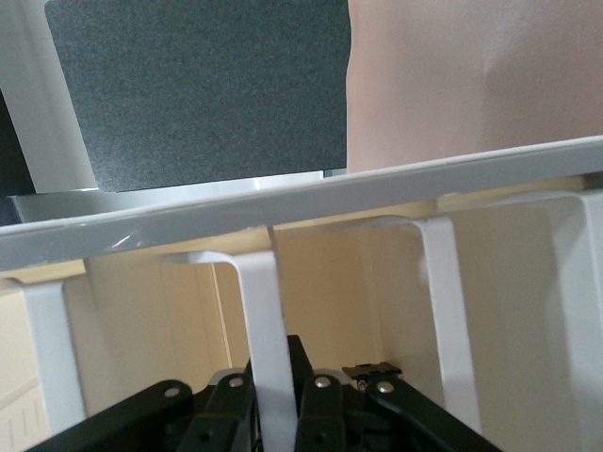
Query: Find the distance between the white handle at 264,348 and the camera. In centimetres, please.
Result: Roughly 11.8 centimetres.
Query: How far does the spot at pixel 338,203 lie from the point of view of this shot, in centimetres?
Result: Approximately 11.9 centimetres.
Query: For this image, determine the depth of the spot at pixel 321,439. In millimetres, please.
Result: Depth: 85 millimetres.
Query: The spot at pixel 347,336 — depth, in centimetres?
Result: The depth is 24.7 centimetres.
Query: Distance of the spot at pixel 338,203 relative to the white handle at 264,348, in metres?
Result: Around 0.053 metres.
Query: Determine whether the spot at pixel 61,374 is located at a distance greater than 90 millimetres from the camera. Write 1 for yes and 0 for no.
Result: 1
